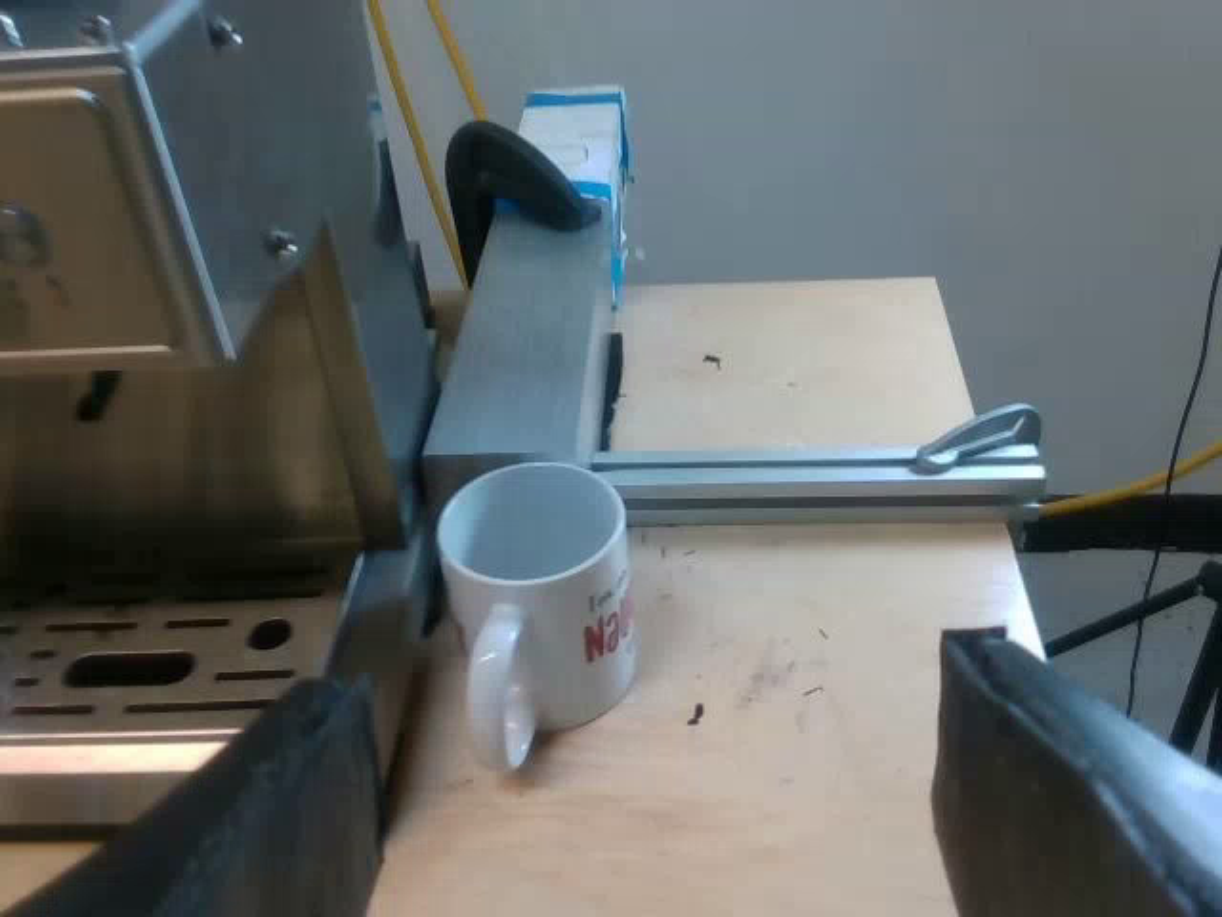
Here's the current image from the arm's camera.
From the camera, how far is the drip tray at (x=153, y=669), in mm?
510 millimeters
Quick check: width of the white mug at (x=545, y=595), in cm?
7.4 centimeters
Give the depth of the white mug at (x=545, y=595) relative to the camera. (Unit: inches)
18.9 inches
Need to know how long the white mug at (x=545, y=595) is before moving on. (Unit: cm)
12.2 centimeters
